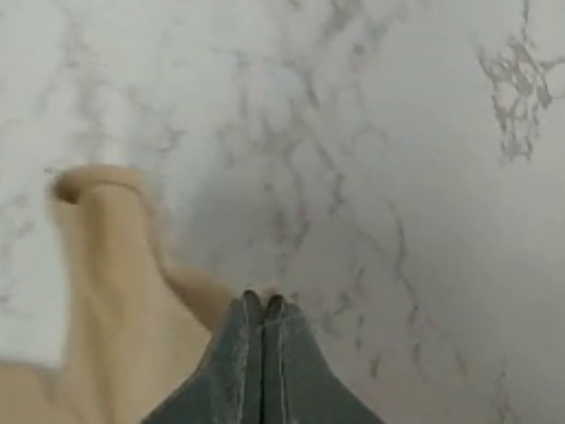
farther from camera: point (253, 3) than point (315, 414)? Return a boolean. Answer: True
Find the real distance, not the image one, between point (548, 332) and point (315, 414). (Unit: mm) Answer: About 239 mm
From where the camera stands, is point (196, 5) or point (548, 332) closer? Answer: Point (548, 332)
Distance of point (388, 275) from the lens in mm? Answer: About 328 mm
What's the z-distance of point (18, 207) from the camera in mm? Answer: About 360 mm
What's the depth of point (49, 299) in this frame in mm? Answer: About 348 mm
